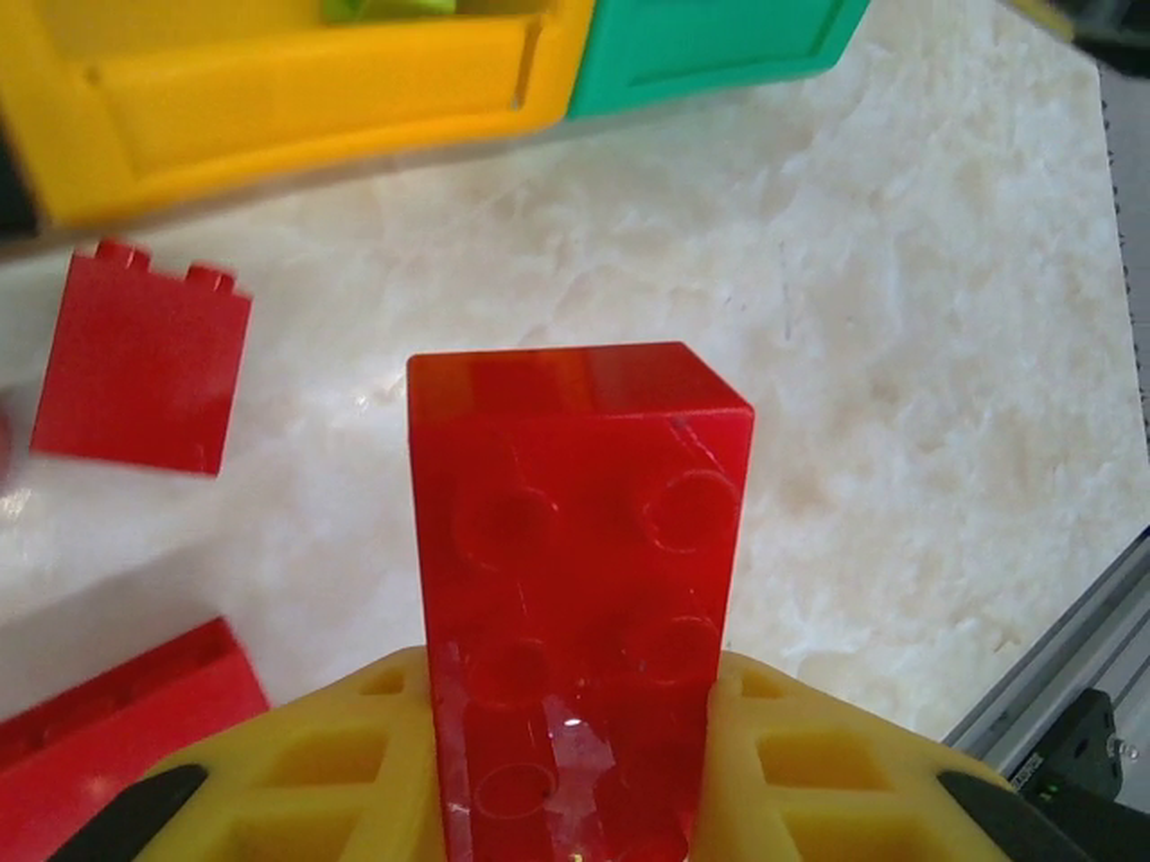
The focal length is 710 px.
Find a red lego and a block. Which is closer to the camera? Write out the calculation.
Red lego: pixel (581, 474), depth ≈ 6.7 cm
Block: pixel (85, 744), depth ≈ 13.1 cm
Compare the depths: 6.7 < 13.1
Closer: red lego
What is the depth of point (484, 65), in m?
0.161
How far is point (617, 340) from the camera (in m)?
0.234
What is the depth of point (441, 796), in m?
0.075
